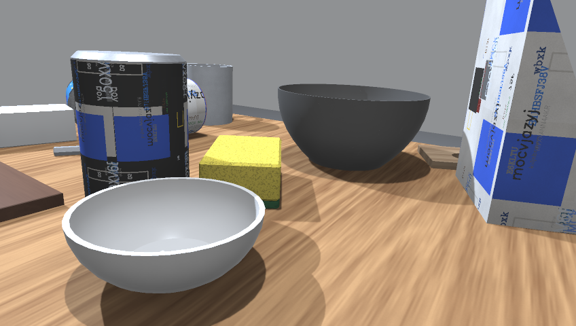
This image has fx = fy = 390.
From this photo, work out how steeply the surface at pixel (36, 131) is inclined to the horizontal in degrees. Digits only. 90
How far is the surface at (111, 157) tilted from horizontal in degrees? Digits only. 90
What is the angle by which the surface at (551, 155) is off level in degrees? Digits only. 90
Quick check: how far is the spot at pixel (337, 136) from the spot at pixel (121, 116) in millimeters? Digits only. 192
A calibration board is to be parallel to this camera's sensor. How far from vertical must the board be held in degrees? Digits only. 16
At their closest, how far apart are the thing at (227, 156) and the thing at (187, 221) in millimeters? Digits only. 36
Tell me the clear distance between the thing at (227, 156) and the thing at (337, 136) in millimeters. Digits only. 22
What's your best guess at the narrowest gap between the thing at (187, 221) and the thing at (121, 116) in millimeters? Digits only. 16
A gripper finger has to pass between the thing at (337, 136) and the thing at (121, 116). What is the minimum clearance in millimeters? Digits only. 114
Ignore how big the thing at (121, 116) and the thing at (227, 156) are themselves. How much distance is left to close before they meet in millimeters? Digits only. 9
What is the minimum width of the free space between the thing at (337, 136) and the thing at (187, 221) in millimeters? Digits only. 143
